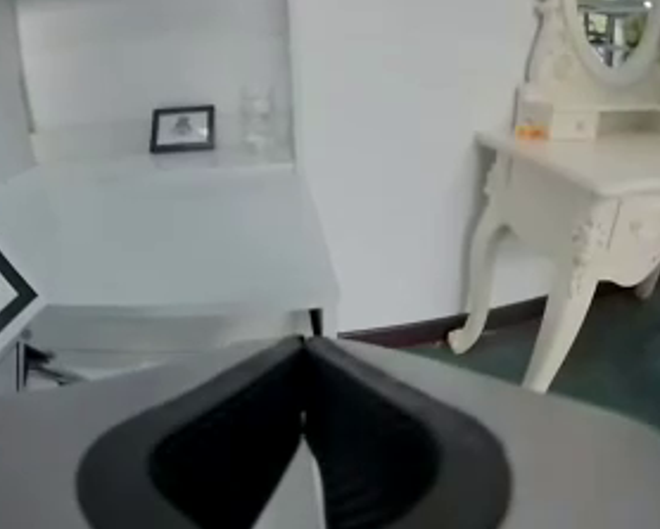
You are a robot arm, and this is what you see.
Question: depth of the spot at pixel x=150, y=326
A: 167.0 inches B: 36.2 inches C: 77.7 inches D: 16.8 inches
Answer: D

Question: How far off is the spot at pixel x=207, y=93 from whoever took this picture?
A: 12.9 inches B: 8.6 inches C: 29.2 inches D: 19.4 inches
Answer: C

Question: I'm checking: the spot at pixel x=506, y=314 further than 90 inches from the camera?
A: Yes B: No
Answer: B

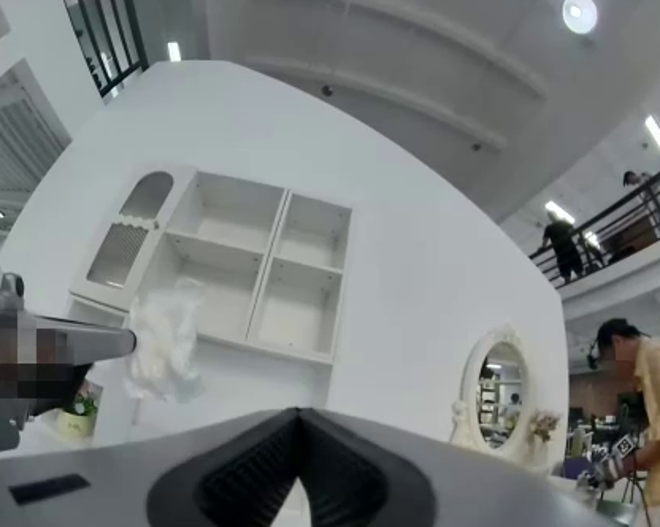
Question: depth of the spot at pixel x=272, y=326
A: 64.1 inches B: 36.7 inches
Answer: B

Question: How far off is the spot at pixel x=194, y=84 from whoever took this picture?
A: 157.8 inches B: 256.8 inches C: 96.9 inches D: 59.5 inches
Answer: D

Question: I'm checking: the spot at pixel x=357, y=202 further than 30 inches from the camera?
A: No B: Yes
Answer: B

